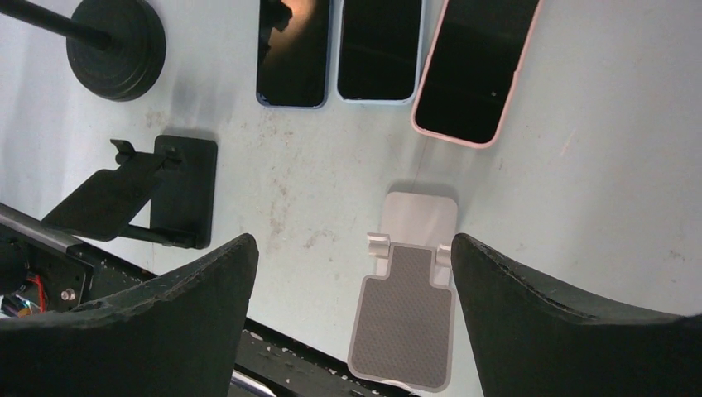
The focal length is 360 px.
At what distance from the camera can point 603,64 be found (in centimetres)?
28.6

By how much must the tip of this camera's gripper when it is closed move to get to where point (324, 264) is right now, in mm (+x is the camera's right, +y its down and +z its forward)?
(-29, 46, 202)

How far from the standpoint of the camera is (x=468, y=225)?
318 millimetres

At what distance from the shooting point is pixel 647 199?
11.30 inches

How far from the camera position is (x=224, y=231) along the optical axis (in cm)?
37.2

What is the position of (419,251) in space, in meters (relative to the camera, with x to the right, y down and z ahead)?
(0.048, 0.039, 0.262)

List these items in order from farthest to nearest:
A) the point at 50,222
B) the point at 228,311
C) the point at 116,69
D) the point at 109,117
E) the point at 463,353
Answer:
the point at 109,117, the point at 116,69, the point at 463,353, the point at 50,222, the point at 228,311

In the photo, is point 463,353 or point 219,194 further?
point 219,194

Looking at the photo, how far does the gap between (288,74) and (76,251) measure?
32.9 cm

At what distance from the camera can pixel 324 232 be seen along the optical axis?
1.143ft

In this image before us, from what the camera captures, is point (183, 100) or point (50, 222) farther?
point (183, 100)

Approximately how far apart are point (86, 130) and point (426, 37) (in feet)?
1.252

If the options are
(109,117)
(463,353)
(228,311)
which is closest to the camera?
(228,311)

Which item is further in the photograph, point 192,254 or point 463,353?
point 192,254

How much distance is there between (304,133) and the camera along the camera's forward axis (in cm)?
34.4

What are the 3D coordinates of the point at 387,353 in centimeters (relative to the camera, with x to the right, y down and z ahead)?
(2.2, 9.9, 22.7)

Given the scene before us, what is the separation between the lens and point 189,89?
1.203ft

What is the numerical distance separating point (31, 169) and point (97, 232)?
0.863 feet

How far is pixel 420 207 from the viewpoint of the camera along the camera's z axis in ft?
1.047

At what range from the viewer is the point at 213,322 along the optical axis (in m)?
0.105

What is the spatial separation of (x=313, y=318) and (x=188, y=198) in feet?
0.590

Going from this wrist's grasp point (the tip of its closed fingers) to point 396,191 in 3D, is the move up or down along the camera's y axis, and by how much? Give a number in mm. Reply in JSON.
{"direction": "up", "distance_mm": 25}

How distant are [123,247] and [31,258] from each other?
0.390 feet

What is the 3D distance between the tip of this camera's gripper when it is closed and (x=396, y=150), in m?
0.192

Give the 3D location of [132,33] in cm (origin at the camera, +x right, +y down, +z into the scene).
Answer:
(-22.6, -16.9, 35.9)

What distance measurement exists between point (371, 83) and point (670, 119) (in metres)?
0.241

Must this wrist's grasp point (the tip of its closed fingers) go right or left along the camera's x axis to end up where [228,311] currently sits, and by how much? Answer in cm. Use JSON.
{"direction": "left", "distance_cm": 4.1}
